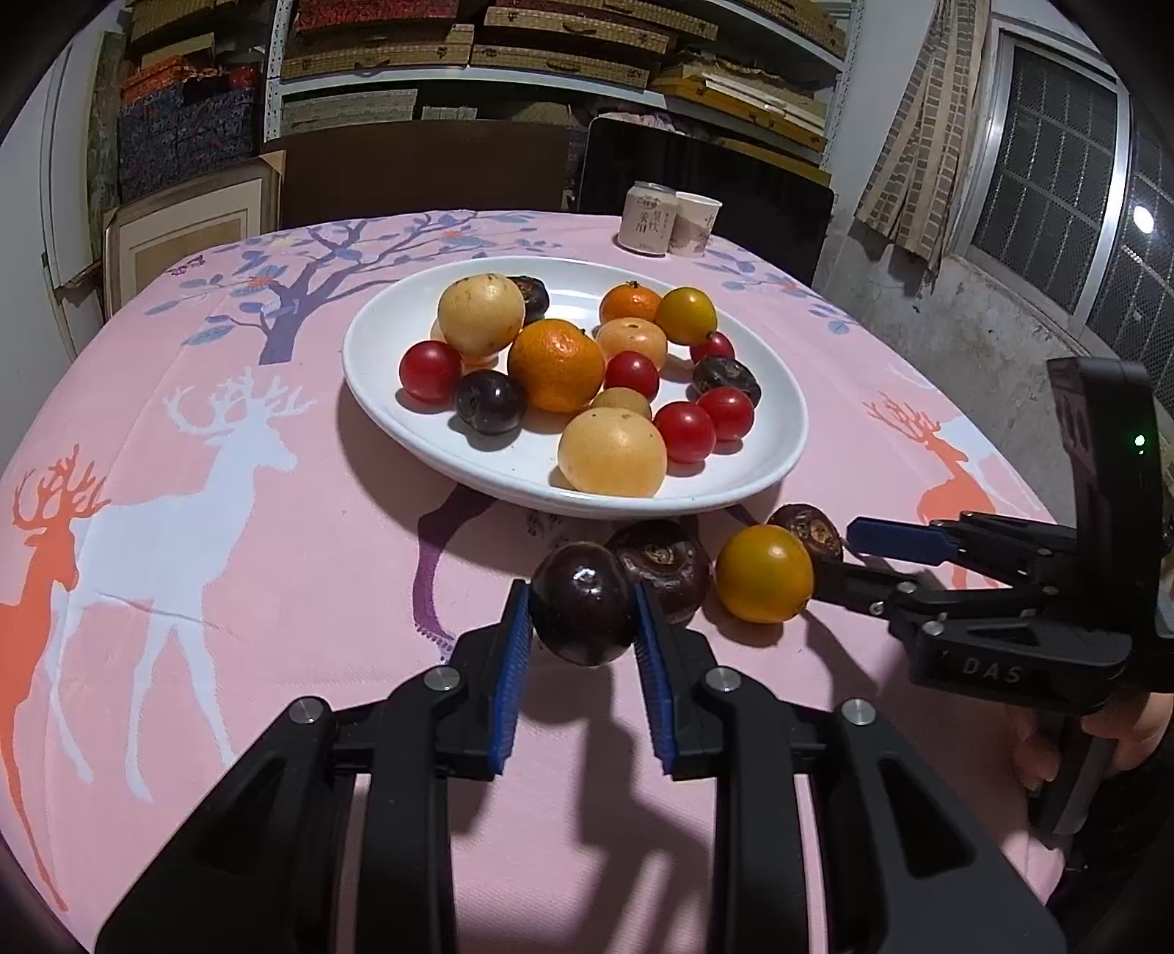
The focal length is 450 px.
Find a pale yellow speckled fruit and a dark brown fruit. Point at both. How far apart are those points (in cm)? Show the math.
Pale yellow speckled fruit: pixel (609, 452), depth: about 16.4 cm
Dark brown fruit: pixel (654, 551), depth: about 16.3 cm
Gap across the image: about 4.0 cm
Depth gap = 16.4 - 16.3 = 0.1 cm
Straight-line distance = sqrt(gap across the image^2 + depth gap^2) = sqrt(4.0^2 + 0.1^2) = 4.0 cm
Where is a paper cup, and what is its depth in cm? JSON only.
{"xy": [695, 210], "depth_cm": 48.6}
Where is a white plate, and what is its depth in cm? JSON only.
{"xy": [405, 316], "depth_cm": 24.8}
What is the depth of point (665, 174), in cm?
111.0
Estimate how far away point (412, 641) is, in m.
0.138
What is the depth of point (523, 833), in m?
0.100
